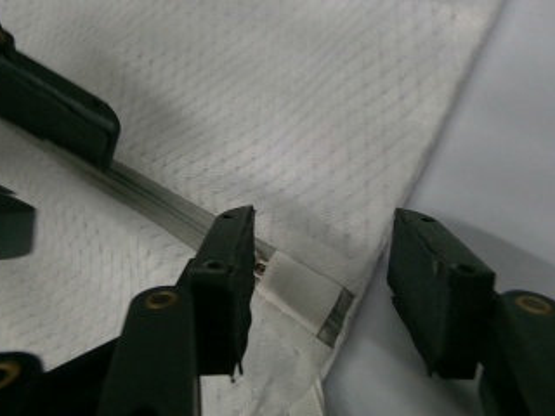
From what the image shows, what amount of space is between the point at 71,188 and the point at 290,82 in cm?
10.6

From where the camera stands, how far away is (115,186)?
16.1 centimetres

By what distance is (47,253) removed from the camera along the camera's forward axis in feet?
0.54

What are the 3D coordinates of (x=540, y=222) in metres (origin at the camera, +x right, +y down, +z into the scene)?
(0.075, 0.004, 0.105)

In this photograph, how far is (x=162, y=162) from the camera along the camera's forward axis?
0.513 ft

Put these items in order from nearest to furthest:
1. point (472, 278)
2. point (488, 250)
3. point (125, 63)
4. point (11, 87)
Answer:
1. point (472, 278)
2. point (488, 250)
3. point (11, 87)
4. point (125, 63)

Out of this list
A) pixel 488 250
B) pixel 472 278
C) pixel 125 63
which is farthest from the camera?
pixel 125 63

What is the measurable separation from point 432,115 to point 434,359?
8.3 cm

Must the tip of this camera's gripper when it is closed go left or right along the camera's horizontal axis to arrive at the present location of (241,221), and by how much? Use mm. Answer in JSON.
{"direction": "left", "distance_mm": 20}

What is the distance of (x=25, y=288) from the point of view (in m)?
0.16

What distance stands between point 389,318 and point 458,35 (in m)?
0.10

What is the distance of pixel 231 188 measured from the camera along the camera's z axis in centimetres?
14.1

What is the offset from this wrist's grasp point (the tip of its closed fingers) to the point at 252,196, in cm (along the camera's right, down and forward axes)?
(-2.0, -1.1, 2.5)

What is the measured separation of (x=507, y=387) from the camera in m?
0.06

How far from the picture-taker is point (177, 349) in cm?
5.5

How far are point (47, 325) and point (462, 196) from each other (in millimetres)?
163

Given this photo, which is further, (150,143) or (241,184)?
(150,143)

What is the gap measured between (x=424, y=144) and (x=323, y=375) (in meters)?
0.08

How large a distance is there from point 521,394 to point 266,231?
0.09 meters

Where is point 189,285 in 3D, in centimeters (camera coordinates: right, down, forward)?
(-1.6, 1.4, 7.0)

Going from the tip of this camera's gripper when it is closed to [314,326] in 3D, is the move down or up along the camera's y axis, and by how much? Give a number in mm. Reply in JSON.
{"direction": "down", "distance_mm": 30}

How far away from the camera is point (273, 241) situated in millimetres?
129

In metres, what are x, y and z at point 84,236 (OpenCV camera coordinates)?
(-0.081, 0.012, 0.158)

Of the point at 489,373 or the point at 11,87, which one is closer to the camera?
the point at 489,373

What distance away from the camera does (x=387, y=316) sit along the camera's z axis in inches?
4.46

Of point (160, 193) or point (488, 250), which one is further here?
point (160, 193)

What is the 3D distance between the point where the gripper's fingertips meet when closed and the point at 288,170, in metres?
0.03
